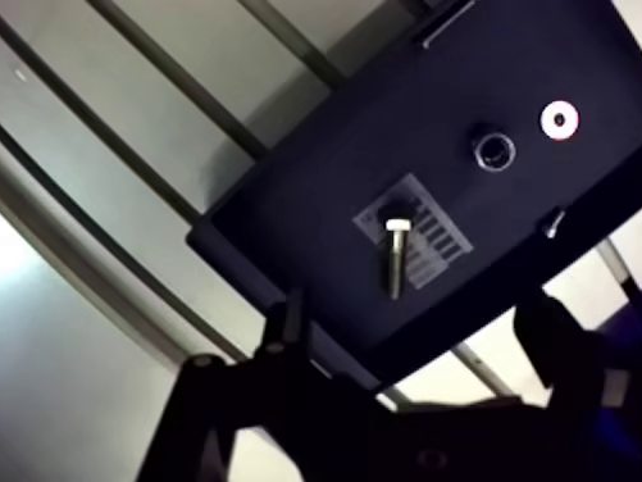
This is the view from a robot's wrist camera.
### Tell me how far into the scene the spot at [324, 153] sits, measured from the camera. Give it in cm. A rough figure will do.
22

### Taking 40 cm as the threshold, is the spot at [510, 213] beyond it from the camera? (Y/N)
N.

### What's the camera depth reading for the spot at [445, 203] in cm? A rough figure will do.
22

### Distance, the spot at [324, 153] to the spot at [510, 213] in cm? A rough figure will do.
9

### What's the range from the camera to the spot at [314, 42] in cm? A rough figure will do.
20

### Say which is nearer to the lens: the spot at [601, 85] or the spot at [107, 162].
spot at [601, 85]

